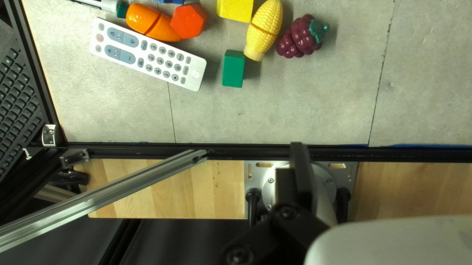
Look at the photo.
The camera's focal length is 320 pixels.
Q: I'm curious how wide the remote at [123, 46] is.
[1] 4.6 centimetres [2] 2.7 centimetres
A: 1
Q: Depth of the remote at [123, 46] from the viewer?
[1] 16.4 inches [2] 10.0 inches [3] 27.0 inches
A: 1
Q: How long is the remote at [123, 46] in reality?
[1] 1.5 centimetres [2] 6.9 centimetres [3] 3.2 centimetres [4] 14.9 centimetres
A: 4
